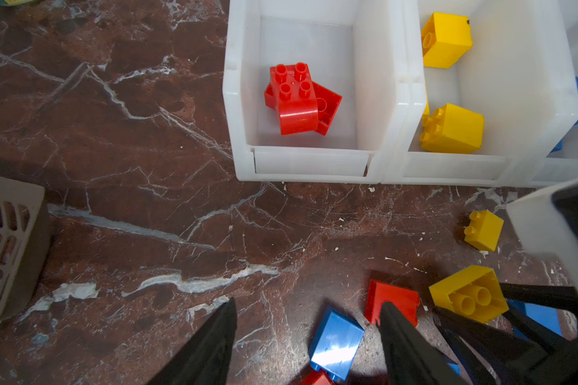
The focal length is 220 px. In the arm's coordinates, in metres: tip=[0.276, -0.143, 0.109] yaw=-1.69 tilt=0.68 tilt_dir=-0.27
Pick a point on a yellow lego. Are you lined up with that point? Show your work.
Yellow lego: pixel (469, 293)
Going straight down, the gripper lands at: (291, 277)
Gap right in the image ≈ 0.141 m
Gap up in the image ≈ -0.010 m
Image right, in the arm's axes = (cos(yaw), sin(yaw)) = (cos(-1.69), sin(-1.69)) = (-0.119, -0.993)
Image up, in the arm's axes = (-sin(yaw), cos(yaw)) = (0.993, -0.119)
Move = gap right × image right + gap up × image up = 0.141 × (-0.119, -0.993) + (-0.010) × (0.993, -0.119) = (-0.027, -0.139) m
New position = tip + move = (0.276, -0.143) + (-0.027, -0.139) = (0.249, -0.282) m
Distance to move = √((-0.027)² + (-0.139)²) = 0.142 m
Lined up (within 0.02 m)? 0.142 ≥ 0.02, so no
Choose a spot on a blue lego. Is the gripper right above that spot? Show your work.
Blue lego: pixel (337, 340)
Going straight down, the gripper lands at: (291, 277)
Gap right in the image ≈ 0.036 m
Gap up in the image ≈ -0.044 m
Image right, in the arm's axes = (cos(yaw), sin(yaw)) = (cos(-1.69), sin(-1.69)) = (-0.119, -0.993)
Image up, in the arm's axes = (-sin(yaw), cos(yaw)) = (0.993, -0.119)
Move = gap right × image right + gap up × image up = 0.036 × (-0.119, -0.993) + (-0.044) × (0.993, -0.119) = (-0.048, -0.031) m
New position = tip + move = (0.276, -0.143) + (-0.048, -0.031) = (0.228, -0.174) m
Distance to move = √((-0.048)² + (-0.031)²) = 0.057 m
Lined up (within 0.02 m)? 0.057 ≥ 0.02, so no
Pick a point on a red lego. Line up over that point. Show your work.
Red lego: pixel (382, 292)
Going straight down, the gripper lands at: (291, 277)
Gap right in the image ≈ 0.077 m
Gap up in the image ≈ -0.011 m
Image right, in the arm's axes = (cos(yaw), sin(yaw)) = (cos(-1.69), sin(-1.69)) = (-0.119, -0.993)
Image up, in the arm's axes = (-sin(yaw), cos(yaw)) = (0.993, -0.119)
Move = gap right × image right + gap up × image up = 0.077 × (-0.119, -0.993) + (-0.011) × (0.993, -0.119) = (-0.020, -0.075) m
New position = tip + move = (0.276, -0.143) + (-0.020, -0.075) = (0.256, -0.218) m
Distance to move = √((-0.020)² + (-0.075)²) = 0.078 m
Lined up to begin with (within 0.02 m)? 0.078 ≥ 0.02, so no
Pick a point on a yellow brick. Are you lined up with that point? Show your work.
Yellow brick: pixel (482, 233)
Going straight down, the gripper lands at: (291, 277)
Gap right in the image ≈ 0.178 m
Gap up in the image ≈ 0.034 m
Image right, in the arm's axes = (cos(yaw), sin(yaw)) = (cos(-1.69), sin(-1.69)) = (-0.119, -0.993)
Image up, in the arm's axes = (-sin(yaw), cos(yaw)) = (0.993, -0.119)
Move = gap right × image right + gap up × image up = 0.178 × (-0.119, -0.993) + 0.034 × (0.993, -0.119) = (0.013, -0.181) m
New position = tip + move = (0.276, -0.143) + (0.013, -0.181) = (0.289, -0.324) m
Distance to move = √(0.013² + (-0.181)²) = 0.181 m
Lined up (within 0.02 m)? 0.181 ≥ 0.02, so no
